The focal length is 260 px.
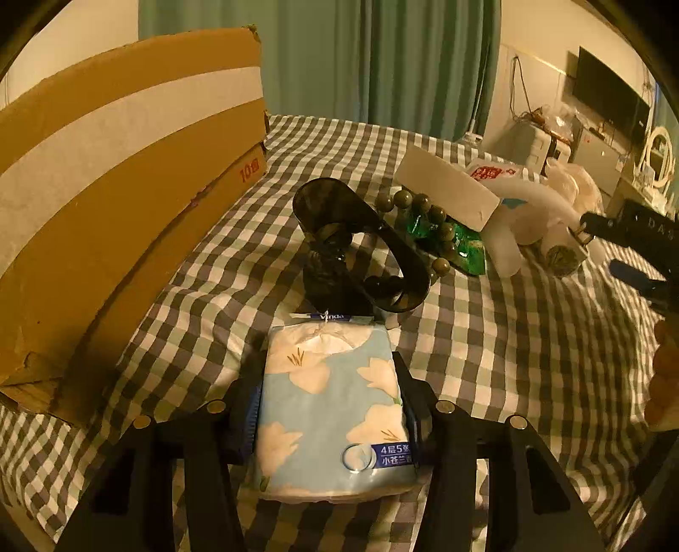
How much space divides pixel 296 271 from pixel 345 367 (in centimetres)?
7.2

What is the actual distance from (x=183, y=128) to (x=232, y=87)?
57 millimetres

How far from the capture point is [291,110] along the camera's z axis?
964 millimetres

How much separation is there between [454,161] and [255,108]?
232 millimetres

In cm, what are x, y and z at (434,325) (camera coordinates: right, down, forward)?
(5.4, 2.0, 13.0)

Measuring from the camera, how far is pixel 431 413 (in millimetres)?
76

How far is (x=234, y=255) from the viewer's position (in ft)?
0.517

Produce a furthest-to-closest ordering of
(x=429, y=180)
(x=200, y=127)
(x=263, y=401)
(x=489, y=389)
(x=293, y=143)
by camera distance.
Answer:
(x=293, y=143) → (x=429, y=180) → (x=200, y=127) → (x=489, y=389) → (x=263, y=401)

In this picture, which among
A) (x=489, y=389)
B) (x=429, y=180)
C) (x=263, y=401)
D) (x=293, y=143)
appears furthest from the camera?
(x=293, y=143)

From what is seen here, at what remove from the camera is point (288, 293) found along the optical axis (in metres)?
0.137

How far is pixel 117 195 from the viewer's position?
88 millimetres

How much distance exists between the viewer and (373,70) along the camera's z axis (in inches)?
51.79

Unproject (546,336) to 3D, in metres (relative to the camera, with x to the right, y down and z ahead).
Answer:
(0.136, 0.031, 0.122)

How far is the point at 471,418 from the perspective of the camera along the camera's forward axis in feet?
0.221

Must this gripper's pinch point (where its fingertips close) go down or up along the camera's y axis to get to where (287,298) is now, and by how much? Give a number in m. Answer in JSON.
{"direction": "up", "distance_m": 0.029}

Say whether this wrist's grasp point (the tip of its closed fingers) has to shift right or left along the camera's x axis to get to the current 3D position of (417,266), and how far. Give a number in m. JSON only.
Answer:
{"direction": "right", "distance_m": 0.039}

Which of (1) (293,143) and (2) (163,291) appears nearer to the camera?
(2) (163,291)

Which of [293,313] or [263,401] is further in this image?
[293,313]

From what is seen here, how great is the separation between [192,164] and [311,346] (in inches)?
5.28

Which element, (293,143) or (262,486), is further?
(293,143)

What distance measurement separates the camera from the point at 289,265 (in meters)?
0.152

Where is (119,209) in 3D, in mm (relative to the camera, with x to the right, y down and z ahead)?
(-105, -38, 93)

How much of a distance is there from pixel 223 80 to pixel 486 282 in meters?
0.224

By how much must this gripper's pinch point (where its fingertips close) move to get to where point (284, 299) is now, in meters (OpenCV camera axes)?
(-0.025, -0.028, 0.004)

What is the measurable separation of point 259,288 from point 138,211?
82mm

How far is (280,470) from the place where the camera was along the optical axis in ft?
0.213

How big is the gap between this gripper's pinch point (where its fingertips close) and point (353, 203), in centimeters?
8.0
